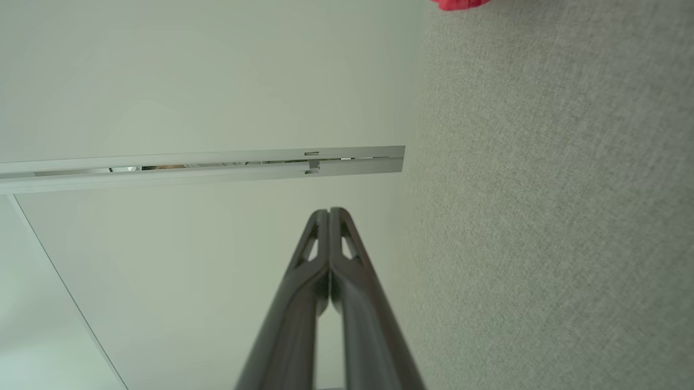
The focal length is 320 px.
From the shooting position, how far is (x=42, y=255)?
829 millimetres

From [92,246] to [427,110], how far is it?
0.971 m

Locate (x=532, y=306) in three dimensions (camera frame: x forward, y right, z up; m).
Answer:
(0.192, 0.105, -0.063)

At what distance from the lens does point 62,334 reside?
99.6cm

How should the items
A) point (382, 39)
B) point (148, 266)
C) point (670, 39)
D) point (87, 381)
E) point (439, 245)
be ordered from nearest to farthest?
point (670, 39), point (439, 245), point (382, 39), point (148, 266), point (87, 381)

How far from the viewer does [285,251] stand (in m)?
0.928

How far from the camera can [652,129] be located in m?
0.127

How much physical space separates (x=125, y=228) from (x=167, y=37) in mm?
520

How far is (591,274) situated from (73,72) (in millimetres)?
892

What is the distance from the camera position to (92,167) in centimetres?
73.9

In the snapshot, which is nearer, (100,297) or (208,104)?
(208,104)

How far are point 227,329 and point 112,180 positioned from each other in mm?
619

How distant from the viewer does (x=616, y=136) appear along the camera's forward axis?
0.464ft

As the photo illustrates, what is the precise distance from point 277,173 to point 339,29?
35.8cm

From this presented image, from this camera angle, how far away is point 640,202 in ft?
0.437

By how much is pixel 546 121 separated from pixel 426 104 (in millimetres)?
177

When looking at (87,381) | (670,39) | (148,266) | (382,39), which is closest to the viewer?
(670,39)

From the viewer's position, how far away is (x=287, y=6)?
0.625m

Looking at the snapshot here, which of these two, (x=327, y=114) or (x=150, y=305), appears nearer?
(x=327, y=114)

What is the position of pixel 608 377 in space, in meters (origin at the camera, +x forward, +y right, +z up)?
(0.148, 0.115, -0.080)

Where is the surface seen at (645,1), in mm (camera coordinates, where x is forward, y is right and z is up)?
(126, 114, 74)

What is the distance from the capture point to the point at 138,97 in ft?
2.213
